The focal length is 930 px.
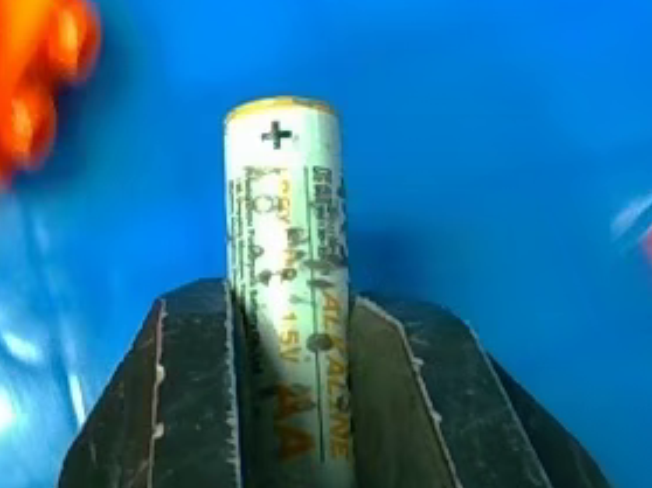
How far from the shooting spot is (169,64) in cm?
14.3

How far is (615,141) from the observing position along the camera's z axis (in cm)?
14.5

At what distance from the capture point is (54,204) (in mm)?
133

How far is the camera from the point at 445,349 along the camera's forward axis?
8.4 cm

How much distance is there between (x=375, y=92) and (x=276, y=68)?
16mm

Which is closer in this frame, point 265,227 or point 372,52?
point 265,227

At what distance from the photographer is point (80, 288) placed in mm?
129

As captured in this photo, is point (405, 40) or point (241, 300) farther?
point (405, 40)

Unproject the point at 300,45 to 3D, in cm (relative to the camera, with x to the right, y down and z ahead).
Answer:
(-0.4, -3.1, 14.7)

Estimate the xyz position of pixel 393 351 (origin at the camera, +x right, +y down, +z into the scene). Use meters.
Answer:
(0.006, 0.010, 0.088)

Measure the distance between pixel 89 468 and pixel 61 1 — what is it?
0.248 feet

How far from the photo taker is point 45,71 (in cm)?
12.6

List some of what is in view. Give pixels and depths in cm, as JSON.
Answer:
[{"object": "slim silver-grey battery", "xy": [283, 290], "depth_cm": 10.3}]

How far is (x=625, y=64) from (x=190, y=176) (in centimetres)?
6.9

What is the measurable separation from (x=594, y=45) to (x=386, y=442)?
8.8 centimetres

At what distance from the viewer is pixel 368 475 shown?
0.094m

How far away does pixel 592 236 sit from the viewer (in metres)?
0.139

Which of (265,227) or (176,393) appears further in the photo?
(265,227)
